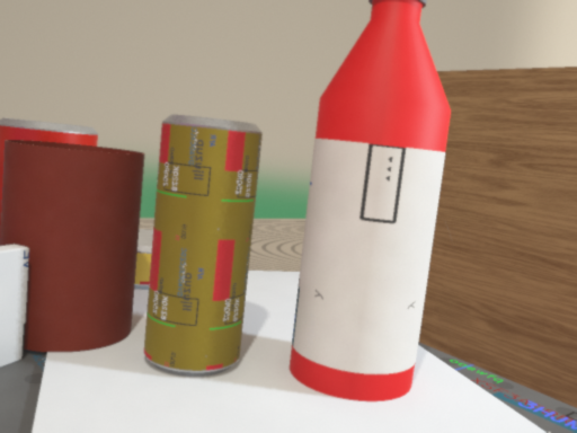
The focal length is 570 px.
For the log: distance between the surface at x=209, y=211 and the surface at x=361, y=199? 8 cm
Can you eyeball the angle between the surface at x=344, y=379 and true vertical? 0 degrees
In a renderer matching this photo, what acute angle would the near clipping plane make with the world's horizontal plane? 83 degrees
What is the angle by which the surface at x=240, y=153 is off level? 90 degrees
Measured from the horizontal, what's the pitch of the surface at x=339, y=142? 89 degrees
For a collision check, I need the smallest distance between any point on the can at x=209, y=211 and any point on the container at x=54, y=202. 2 cm
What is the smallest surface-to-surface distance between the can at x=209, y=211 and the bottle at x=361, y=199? 3 cm
